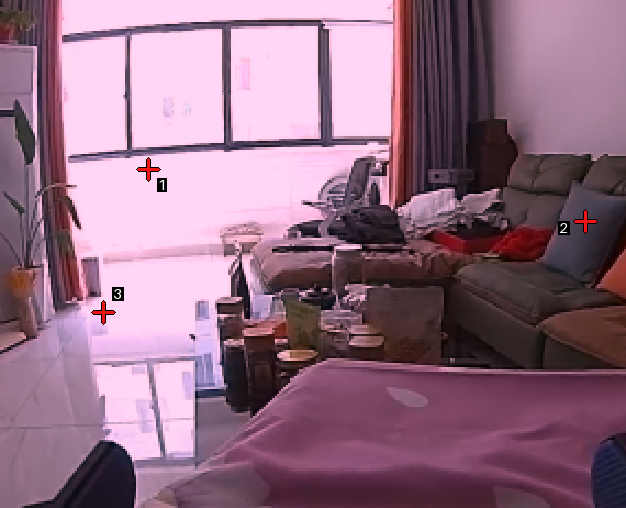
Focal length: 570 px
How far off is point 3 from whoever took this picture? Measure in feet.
In camera coordinates, point 3 has a depth of 11.3 feet.
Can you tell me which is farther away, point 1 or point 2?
As for point 1 and point 2, the farther away is point 1.
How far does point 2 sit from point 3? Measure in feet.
The segment joining point 3 and point 2 has a length of 9.3 feet.
